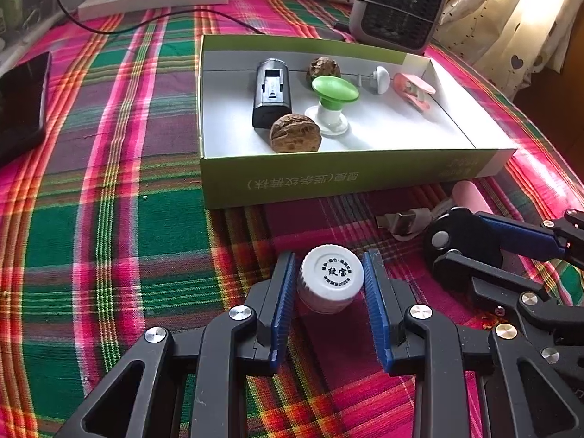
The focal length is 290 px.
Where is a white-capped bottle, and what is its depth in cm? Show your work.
Pixel: (331, 278)
Edges: (303, 261), (356, 297)
Size in pixels = √((356 − 303)² + (297 − 261)²) = 64 px
Actual size ≈ 2.6 cm
Depth = focal length × actual size / size in pixels = 290 × 2.6 / 64 = 11.8 cm
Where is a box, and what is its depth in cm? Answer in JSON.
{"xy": [329, 180], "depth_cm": 14.7}
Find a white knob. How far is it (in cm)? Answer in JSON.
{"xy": [379, 79], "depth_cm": 24.2}
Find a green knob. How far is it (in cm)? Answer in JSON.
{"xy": [334, 102], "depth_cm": 17.7}
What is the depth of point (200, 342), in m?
0.066
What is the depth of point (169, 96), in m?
0.184
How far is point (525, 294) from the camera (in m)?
0.086
